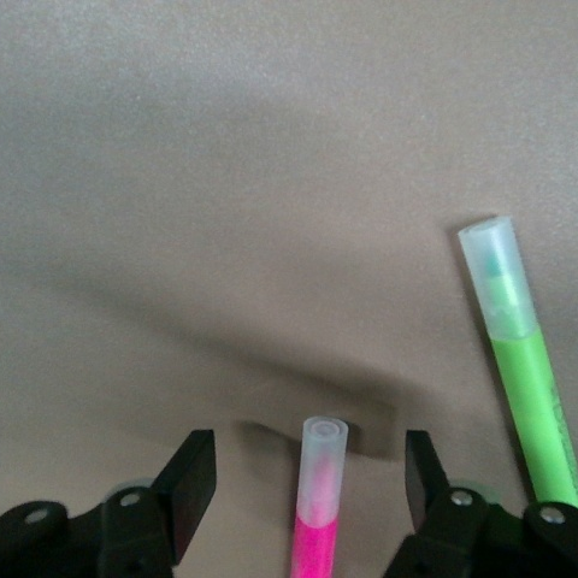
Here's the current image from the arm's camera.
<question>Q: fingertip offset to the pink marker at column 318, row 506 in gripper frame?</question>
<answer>right 0.3 centimetres; down 1.3 centimetres; back 0.1 centimetres</answer>
